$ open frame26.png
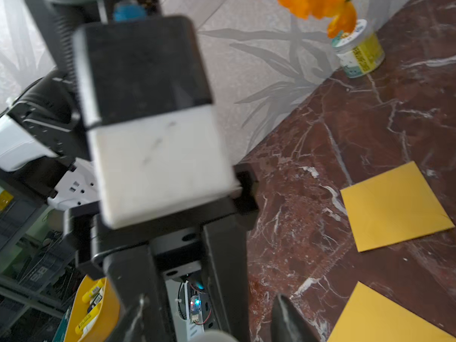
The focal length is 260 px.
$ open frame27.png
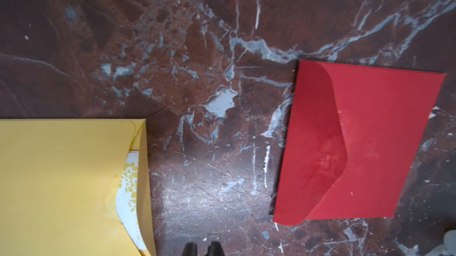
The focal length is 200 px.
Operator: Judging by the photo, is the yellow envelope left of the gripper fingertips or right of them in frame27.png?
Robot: left
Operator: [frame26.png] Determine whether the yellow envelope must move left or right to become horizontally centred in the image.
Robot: left
